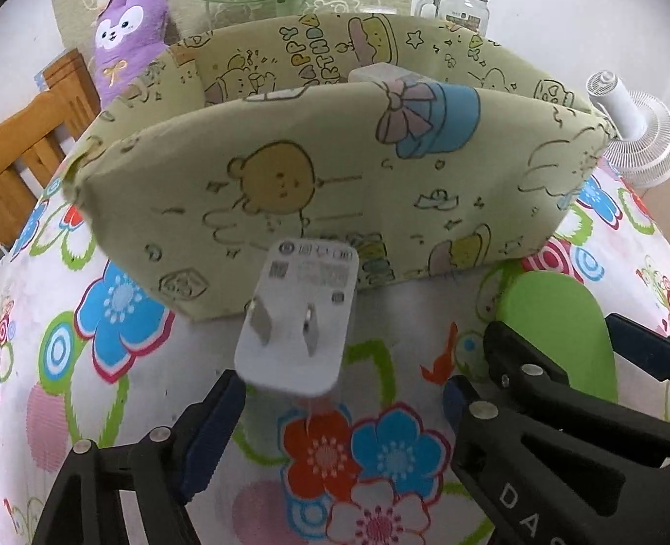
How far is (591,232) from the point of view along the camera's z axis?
0.16 metres

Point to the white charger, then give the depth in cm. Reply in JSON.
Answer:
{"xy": [297, 323], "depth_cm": 7.7}

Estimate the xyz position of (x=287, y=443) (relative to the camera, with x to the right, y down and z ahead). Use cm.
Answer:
(-2.0, 6.9, 10.6)

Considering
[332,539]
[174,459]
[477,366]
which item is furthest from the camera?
[477,366]

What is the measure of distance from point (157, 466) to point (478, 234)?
5.33 inches

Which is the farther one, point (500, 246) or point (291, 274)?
point (500, 246)

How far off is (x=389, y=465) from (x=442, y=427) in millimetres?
27

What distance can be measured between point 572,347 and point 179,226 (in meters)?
0.16

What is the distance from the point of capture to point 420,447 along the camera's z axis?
10.3cm

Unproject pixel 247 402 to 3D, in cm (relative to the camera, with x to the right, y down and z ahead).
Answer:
(-3.8, 5.5, 11.5)

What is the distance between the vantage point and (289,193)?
0.07 meters

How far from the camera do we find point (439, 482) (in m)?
0.09

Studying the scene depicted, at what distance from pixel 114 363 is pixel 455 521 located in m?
0.18

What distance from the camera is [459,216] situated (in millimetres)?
98

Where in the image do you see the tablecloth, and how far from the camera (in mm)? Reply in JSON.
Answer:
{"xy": [386, 444], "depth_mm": 104}

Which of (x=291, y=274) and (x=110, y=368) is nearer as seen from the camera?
(x=291, y=274)

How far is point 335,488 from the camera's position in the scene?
0.10 meters

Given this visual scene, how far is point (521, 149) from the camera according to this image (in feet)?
0.24

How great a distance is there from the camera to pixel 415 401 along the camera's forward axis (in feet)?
0.37
